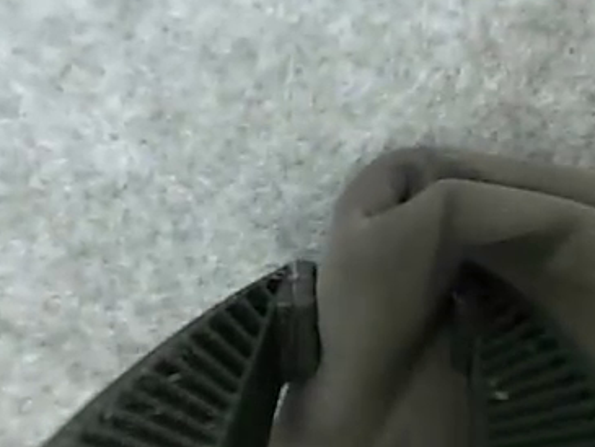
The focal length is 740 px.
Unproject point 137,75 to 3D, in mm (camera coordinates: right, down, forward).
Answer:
(-25, -23, 117)

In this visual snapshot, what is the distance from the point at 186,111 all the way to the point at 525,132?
0.055 m

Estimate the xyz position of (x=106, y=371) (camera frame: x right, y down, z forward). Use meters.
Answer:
(-0.034, 0.026, 0.139)

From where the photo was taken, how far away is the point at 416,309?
121mm

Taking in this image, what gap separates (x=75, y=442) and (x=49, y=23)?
6.1 centimetres

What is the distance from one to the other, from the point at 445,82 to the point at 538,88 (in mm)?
15

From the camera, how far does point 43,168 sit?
12.3cm

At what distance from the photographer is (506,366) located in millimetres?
99

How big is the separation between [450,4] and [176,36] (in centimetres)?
4.3

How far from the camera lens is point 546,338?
10.4cm

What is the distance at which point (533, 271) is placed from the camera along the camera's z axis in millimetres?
121

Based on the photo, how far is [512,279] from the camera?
0.398 feet

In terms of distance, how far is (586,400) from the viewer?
93mm

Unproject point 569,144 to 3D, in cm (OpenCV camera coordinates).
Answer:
(4.5, -1.3, 11.9)

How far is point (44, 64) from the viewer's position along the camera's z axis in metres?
0.116

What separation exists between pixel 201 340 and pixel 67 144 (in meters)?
0.040

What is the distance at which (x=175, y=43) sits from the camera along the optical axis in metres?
0.114

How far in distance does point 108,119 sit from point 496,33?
0.206ft
